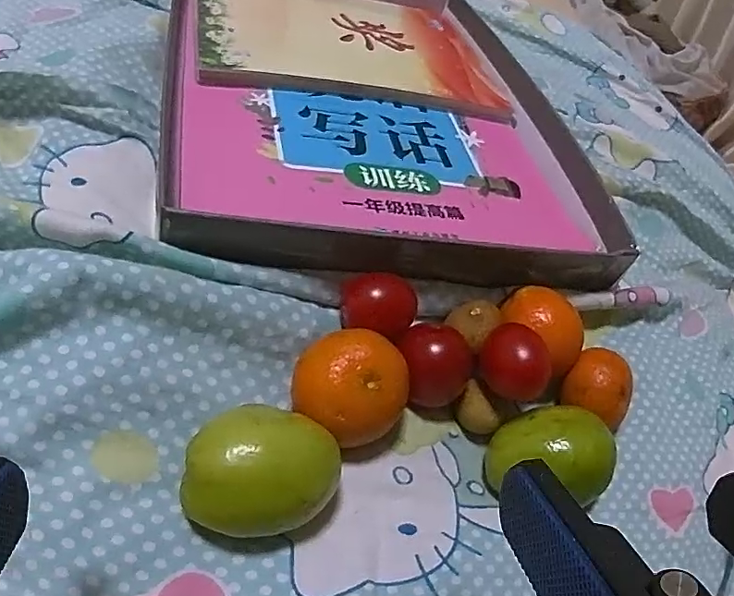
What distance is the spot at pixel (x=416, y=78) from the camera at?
approx. 0.339 metres
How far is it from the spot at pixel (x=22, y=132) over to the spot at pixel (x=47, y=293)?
approx. 0.123 metres
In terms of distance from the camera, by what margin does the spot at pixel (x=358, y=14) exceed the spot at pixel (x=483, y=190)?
approx. 0.079 metres
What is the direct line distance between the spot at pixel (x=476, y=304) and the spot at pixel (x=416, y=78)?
approx. 0.175 metres
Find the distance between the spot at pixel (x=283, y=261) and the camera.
approx. 0.212 metres
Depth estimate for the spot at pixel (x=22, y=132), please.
approx. 0.228 metres
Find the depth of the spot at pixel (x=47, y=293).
approx. 0.158 metres
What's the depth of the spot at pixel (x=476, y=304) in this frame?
approx. 0.234 metres
